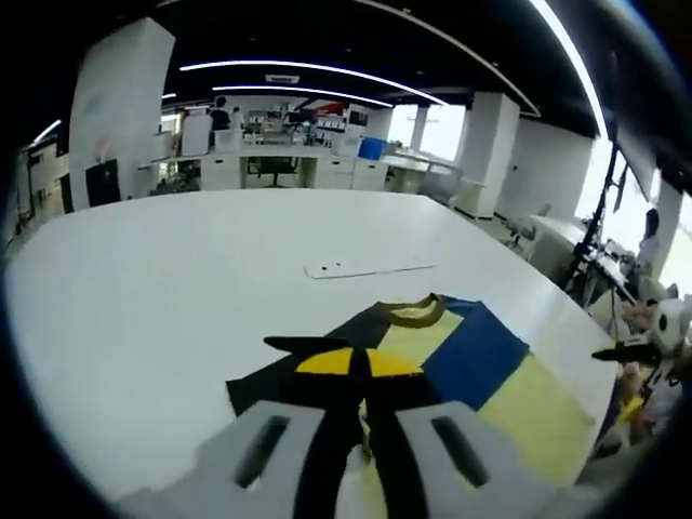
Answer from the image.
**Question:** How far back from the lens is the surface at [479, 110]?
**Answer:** 328.9 cm

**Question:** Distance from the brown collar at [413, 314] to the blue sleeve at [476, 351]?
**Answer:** 12.7 cm

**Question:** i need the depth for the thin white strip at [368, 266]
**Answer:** 49.0 cm

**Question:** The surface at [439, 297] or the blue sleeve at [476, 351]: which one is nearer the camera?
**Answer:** the blue sleeve at [476, 351]

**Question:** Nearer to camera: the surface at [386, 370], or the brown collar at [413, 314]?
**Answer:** the surface at [386, 370]

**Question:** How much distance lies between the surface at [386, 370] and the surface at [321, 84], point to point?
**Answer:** 714.5 cm

